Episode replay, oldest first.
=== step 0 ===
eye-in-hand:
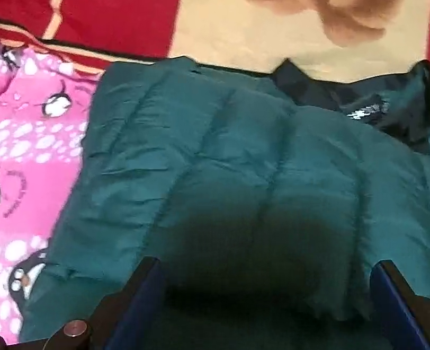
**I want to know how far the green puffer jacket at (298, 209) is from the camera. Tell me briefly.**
Close to 16.2 cm.

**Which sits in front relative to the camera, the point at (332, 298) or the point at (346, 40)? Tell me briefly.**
The point at (332, 298) is closest.

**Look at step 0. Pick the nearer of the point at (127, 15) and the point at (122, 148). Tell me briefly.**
The point at (122, 148).

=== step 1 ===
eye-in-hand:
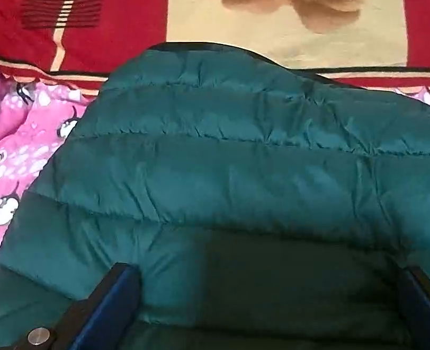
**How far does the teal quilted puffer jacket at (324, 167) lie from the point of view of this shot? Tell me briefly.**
Around 12.6 cm.

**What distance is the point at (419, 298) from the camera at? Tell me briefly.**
Maybe 8.1 cm.

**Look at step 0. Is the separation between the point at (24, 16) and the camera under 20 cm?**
no

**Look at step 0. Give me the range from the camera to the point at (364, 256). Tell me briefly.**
Depth: 14.1 cm.

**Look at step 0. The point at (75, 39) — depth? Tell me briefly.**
Somewhere near 31.0 cm.

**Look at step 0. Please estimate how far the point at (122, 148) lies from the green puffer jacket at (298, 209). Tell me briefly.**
That's roughly 10.6 cm.

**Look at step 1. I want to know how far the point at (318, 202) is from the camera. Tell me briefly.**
Somewhere near 11.8 cm.

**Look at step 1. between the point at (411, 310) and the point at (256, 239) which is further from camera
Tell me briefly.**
I'd go with the point at (256, 239).

